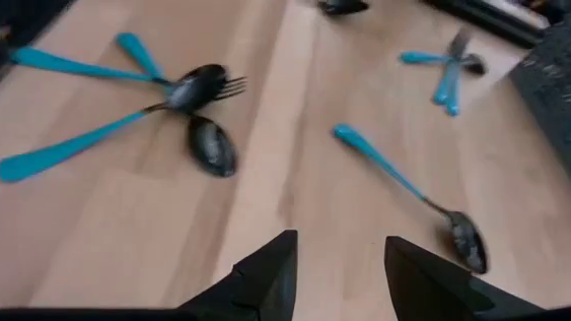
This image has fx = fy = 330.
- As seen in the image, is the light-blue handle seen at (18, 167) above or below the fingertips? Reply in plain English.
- In the image, the light-blue handle seen at (18, 167) is above the fingertips.
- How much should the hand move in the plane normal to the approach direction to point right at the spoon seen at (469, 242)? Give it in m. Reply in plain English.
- Shift 0.132 meters right and 0.099 meters down.
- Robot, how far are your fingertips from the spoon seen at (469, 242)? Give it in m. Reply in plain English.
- Roughly 0.234 meters.
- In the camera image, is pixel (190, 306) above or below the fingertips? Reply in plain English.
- In the camera image, pixel (190, 306) is below the fingertips.
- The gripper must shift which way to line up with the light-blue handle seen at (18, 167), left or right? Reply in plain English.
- The answer is left.
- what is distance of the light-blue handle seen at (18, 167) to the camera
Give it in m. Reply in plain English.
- Looks like 0.211 meters.
